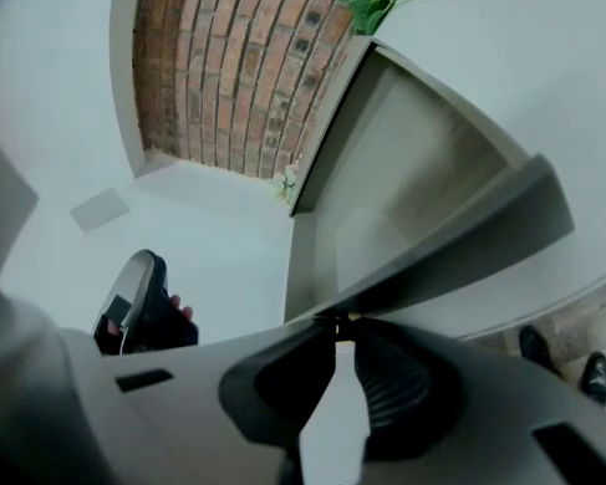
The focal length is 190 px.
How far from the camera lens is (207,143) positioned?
640mm

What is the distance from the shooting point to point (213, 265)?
0.704 m

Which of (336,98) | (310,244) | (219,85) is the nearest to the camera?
(336,98)

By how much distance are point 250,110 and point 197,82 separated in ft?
0.654

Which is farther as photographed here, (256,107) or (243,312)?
(243,312)

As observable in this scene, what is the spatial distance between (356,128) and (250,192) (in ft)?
2.076

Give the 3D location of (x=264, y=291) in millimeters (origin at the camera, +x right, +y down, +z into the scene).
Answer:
(-146, 183, 706)

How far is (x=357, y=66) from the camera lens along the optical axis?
10.7 cm

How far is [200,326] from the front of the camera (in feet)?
1.937

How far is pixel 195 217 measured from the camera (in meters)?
0.675

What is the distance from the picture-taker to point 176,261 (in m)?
0.673

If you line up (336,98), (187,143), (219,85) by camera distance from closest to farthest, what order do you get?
(336,98)
(219,85)
(187,143)

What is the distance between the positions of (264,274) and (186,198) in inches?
15.82

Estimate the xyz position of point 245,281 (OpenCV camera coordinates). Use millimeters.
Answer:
(-215, 146, 707)

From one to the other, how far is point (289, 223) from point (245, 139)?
13.39 inches

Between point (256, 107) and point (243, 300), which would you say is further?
point (243, 300)

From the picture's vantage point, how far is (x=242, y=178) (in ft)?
2.449

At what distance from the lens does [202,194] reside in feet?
2.195

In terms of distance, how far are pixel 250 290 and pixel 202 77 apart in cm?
72.3

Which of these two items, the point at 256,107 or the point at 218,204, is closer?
the point at 256,107

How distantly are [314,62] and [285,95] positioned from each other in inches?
4.97

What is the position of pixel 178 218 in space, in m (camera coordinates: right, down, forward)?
(-0.487, -0.085, 0.692)

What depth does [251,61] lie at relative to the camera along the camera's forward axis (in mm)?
395
